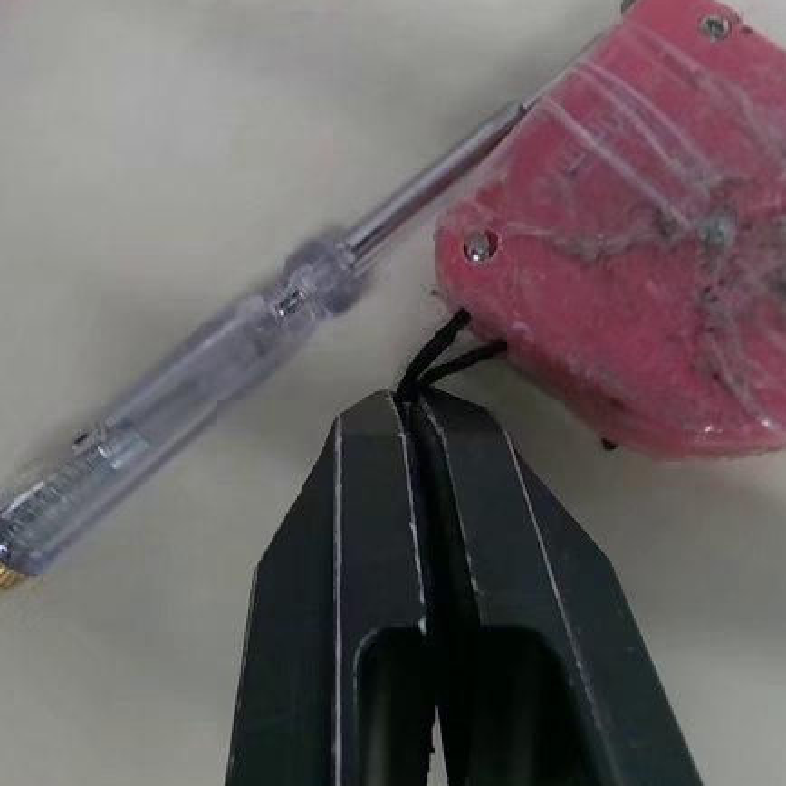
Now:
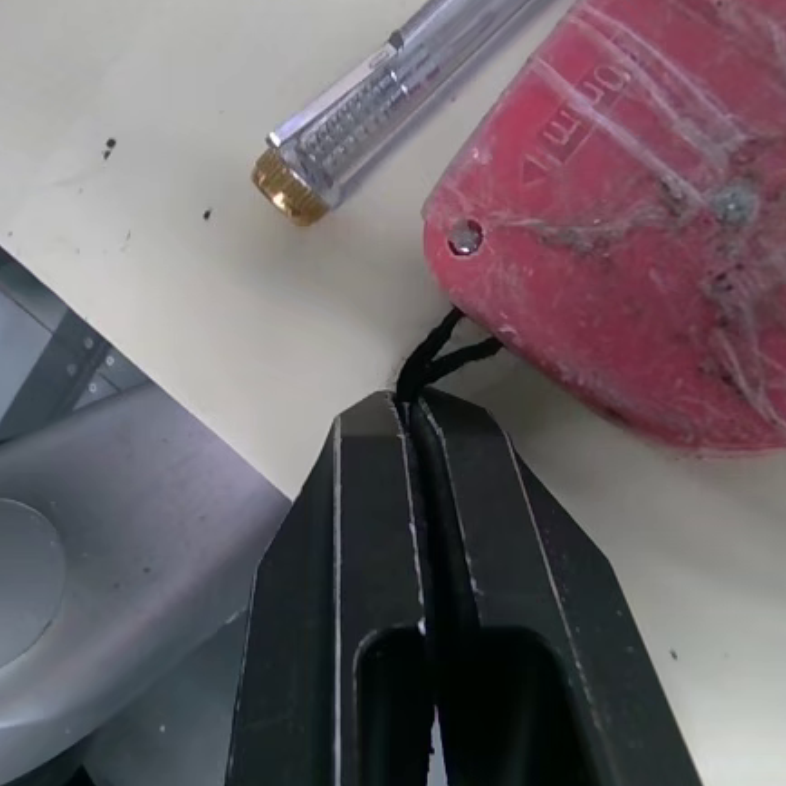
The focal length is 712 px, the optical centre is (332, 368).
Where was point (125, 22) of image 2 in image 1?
out of view
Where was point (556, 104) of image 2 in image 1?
moved
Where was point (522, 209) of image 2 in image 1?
moved
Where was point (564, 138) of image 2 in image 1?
moved
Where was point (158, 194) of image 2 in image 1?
out of view
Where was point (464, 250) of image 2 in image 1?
moved
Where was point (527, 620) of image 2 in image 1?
on the gripper
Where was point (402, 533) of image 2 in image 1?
on the gripper
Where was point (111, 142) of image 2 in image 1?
out of view
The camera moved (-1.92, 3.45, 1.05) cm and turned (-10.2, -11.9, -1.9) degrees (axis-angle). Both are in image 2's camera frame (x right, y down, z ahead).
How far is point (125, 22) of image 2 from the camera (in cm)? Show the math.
Same point in image 1: out of view, so can't triangulate
Depth by eye: about 12.5 cm
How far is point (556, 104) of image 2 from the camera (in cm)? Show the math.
Same point in image 1: it moved, so can't triangulate
Depth by eye: about 8.2 cm
